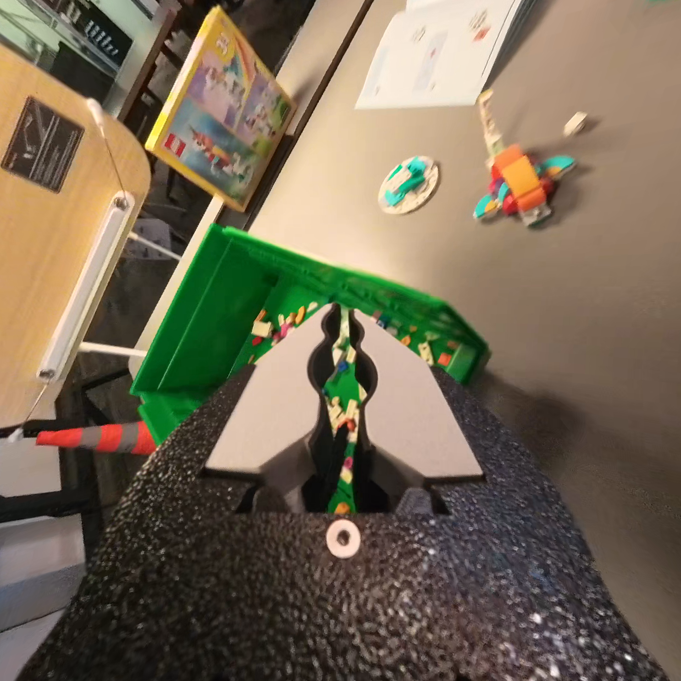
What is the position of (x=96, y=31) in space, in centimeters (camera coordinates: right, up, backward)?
(-369.0, 468.3, -432.4)

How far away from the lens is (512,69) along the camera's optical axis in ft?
0.878

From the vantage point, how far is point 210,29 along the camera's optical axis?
35.7cm

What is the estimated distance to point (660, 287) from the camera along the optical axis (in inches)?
6.91

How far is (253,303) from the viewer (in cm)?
37.4

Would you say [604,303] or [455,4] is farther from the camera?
[455,4]

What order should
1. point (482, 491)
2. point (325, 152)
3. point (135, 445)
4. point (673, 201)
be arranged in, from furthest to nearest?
point (135, 445) → point (325, 152) → point (673, 201) → point (482, 491)

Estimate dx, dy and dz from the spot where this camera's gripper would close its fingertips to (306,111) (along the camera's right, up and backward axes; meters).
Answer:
(-0.054, 0.346, -0.299)

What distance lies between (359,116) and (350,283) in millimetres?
303

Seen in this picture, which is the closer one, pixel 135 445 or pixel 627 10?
pixel 627 10

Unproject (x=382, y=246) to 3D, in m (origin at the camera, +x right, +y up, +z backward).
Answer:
(0.044, 0.100, -0.303)

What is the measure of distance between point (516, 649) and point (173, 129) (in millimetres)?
520

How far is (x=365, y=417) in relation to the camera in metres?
0.077

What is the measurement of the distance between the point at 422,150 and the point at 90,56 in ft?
21.942

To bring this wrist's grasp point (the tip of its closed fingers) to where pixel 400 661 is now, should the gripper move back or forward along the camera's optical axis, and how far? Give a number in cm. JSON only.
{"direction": "back", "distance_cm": 11.4}

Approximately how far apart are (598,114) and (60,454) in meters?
3.851

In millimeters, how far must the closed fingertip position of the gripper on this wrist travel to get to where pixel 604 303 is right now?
178

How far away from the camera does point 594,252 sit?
19.8 cm

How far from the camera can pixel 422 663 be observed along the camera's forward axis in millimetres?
38

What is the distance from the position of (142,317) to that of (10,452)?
156.8cm

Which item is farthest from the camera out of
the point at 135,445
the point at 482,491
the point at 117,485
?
the point at 117,485

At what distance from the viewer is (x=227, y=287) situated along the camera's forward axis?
0.344 meters

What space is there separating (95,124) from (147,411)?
0.949 ft

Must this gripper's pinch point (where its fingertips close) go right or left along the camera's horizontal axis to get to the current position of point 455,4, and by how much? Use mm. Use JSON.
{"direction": "right", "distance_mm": 123}

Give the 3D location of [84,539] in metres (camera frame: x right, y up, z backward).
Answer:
(-0.964, -0.750, -1.076)

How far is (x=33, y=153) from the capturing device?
264 millimetres

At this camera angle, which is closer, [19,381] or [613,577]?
[613,577]
